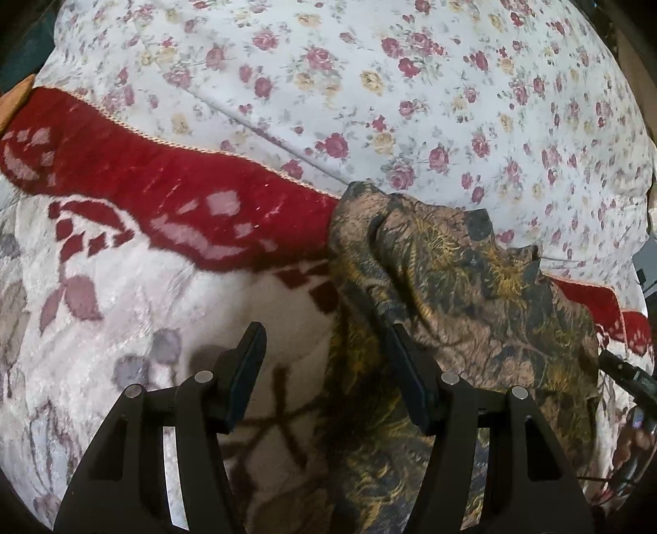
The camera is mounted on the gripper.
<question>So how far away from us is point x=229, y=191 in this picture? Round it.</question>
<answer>19 centimeters.</answer>
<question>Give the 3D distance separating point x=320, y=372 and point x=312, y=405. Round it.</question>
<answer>I'd say 2 centimeters.</answer>
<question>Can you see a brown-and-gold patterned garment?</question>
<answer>yes</answer>
